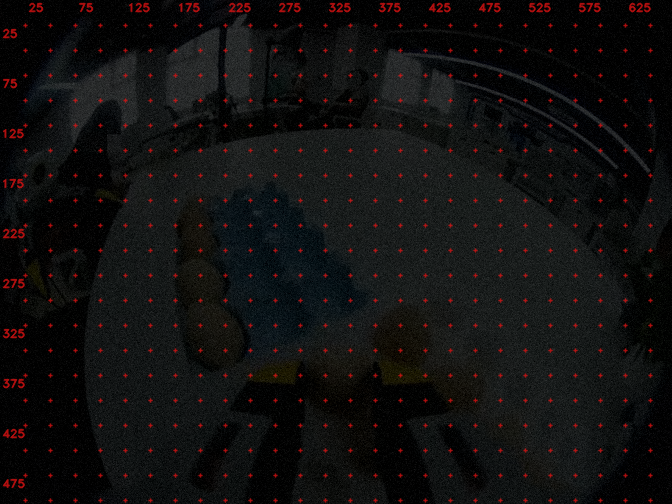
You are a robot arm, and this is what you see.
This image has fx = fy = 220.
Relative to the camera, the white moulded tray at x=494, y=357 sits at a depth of 13 centimeters.
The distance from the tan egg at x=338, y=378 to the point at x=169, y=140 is 373 centimeters.
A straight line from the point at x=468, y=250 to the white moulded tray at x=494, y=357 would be 19 centimeters long.
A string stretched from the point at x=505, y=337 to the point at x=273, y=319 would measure 20 centimeters.
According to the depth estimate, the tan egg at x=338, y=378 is 11 centimeters from the camera.
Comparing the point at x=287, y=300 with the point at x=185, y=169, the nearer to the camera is the point at x=287, y=300.
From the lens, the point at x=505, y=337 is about 14 centimeters away.
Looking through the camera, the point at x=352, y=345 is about 13 centimeters away.
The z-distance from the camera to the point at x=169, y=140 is 217 centimeters.
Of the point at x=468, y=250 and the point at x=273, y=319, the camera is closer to the point at x=273, y=319.
